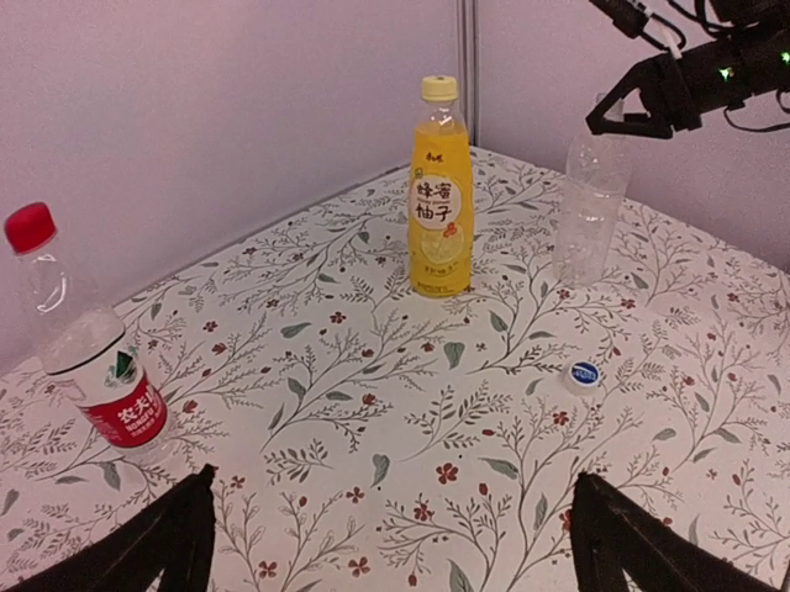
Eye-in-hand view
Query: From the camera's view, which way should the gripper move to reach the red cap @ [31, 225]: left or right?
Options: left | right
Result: left
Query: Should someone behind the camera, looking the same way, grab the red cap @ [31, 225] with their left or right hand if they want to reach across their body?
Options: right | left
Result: right
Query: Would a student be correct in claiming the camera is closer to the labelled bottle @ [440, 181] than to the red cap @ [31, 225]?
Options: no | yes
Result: no
